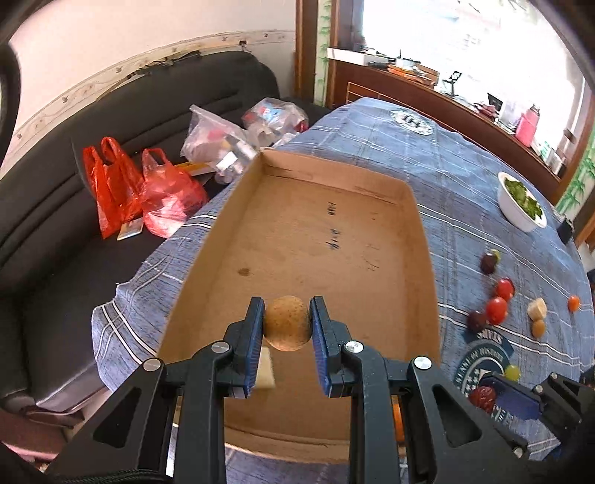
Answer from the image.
Prompt: Which would the camera see as farther away: the point at column 407, row 232 or the point at column 185, row 69?
Response: the point at column 185, row 69

Prompt: what is distance between the point at column 283, row 105 and the point at column 185, row 69
Response: 49.9 cm

Prompt: Of the two, the point at column 138, row 93 and the point at column 358, row 110, which is closest to the camera?
Response: the point at column 358, row 110

Prompt: depth of the point at column 269, row 115
Response: 82.6 cm

Prompt: Which is the more distant of the point at column 309, row 57 and the point at column 283, row 105?
Response: the point at column 309, row 57

Prompt: how far away is the point at column 358, row 110 from the point at column 309, row 57
Response: 94.7 cm

